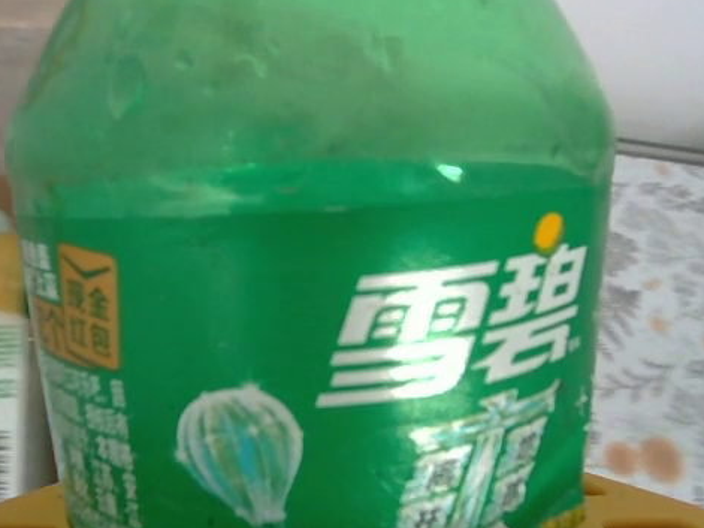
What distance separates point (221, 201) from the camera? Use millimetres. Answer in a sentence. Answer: From the lens, point (221, 201) is about 41 mm away.
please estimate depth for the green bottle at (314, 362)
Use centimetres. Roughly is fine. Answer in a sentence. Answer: From where the picture was taken, the green bottle at (314, 362) is about 4 cm away.
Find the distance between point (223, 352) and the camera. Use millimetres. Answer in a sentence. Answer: From the viewpoint of this photo, point (223, 352) is 43 mm away.
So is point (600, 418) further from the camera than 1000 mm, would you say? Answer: nope
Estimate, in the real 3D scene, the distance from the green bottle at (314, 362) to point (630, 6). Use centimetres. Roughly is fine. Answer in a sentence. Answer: A string stretched from the green bottle at (314, 362) to point (630, 6) would measure 63 cm.
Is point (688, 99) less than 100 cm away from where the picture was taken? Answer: yep
